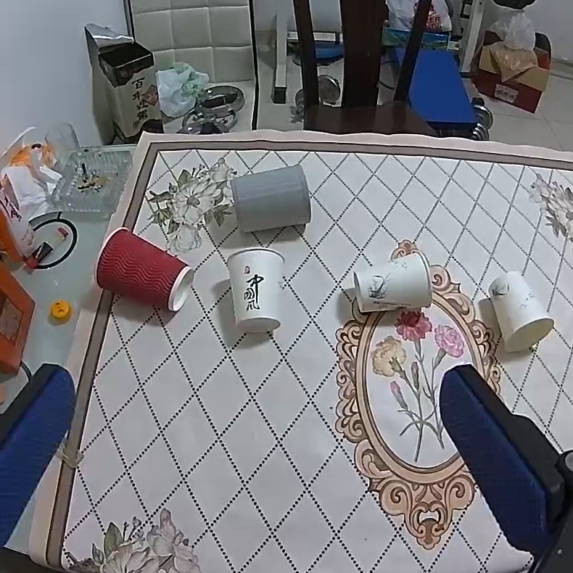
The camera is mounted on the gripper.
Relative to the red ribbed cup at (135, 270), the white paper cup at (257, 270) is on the right in the image.
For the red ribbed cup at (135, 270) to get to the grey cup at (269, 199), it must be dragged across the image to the right.
